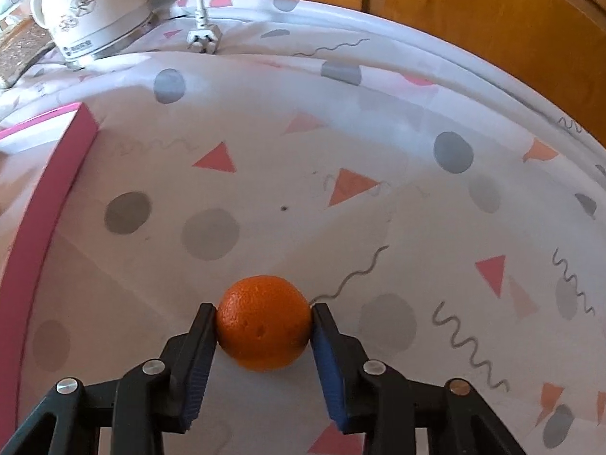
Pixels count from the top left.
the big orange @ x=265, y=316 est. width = 3.6 centimetres.
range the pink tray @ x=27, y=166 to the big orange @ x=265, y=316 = 25.4 centimetres.
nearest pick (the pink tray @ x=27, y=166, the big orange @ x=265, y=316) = The big orange.
